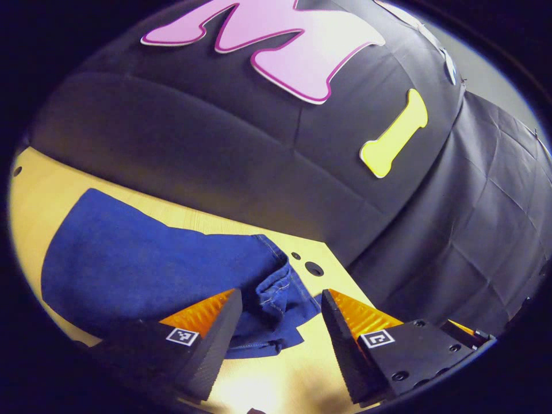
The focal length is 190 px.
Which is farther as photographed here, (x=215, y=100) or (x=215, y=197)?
(x=215, y=197)

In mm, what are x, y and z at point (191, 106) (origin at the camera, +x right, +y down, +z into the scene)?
(-112, -148, 187)

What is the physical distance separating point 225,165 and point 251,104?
111 mm

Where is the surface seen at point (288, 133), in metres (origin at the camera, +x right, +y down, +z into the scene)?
(0.017, -0.123, 0.249)

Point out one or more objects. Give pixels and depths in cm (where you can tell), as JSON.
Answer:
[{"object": "booth wall", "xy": [216, 154], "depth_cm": 25.2}, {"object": "jeans", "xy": [159, 270]}]

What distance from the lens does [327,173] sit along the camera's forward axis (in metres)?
0.326

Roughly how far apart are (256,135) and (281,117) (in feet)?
0.155

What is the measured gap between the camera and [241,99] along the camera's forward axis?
19.8 centimetres

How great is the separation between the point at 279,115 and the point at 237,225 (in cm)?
25.1

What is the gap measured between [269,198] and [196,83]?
0.253 meters

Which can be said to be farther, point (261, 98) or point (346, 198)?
point (346, 198)

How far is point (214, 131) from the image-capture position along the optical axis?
0.223 metres

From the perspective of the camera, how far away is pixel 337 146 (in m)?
0.284

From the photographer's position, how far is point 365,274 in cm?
65.5

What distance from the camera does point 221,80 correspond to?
0.170 m

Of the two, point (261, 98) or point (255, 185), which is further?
point (255, 185)

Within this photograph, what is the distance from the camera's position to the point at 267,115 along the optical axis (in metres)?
0.223

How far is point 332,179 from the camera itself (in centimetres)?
34.0
